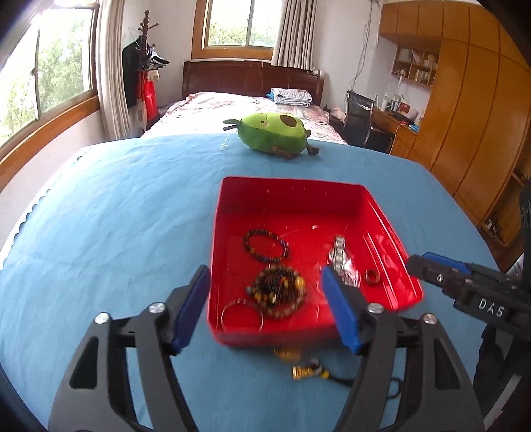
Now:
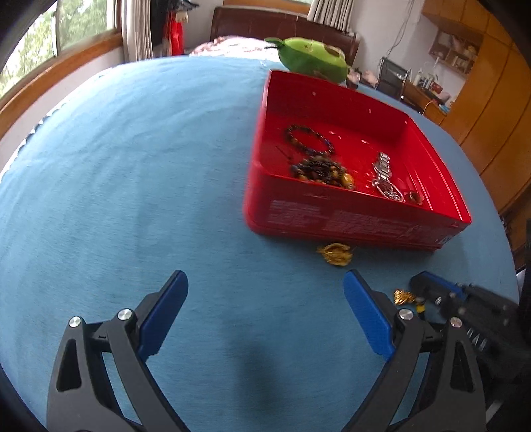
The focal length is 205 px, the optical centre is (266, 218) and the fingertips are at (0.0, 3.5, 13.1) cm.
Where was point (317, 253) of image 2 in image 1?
[274, 355]
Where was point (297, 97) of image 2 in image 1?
[251, 198]
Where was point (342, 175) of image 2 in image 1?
[294, 280]
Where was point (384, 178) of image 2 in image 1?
[338, 266]
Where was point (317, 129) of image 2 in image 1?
[273, 229]
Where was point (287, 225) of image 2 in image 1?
[245, 343]
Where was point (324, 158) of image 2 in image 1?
[278, 266]
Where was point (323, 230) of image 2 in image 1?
[277, 337]
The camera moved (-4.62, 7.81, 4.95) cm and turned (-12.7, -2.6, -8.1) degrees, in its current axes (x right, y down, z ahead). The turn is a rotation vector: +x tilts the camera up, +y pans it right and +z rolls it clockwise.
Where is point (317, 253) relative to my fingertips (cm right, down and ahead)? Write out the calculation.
In image 1: (274, 355)
Lens distortion: too large to triangulate
Estimated depth ≈ 17.4 cm
Right of the camera = (x − centre x) × depth ÷ focal length = (317 − 266) × 17.4 ÷ 205 = 4.3 cm
Down from the camera = (y − centre y) × depth ÷ focal length = (253 − 218) × 17.4 ÷ 205 = 3.0 cm
From the fingertips = (right, down, depth) − fingertips = (4.3, 3.0, 17.4) − (0.0, 3.5, 13.1) = (4.3, -0.5, 4.3) cm
Between the fingers? no
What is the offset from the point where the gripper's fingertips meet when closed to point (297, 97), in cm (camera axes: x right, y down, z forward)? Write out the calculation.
In image 1: (251, 198)
Lens distortion: too large to triangulate
Estimated depth ≈ 27.6 cm
Right of the camera ≈ 4.7 cm
Down from the camera ≈ -18.8 cm
From the fingertips = (right, down, depth) − fingertips = (4.7, -18.8, 27.6) − (0.0, 3.5, 13.1) = (4.7, -22.3, 14.5) cm
Between the fingers? no
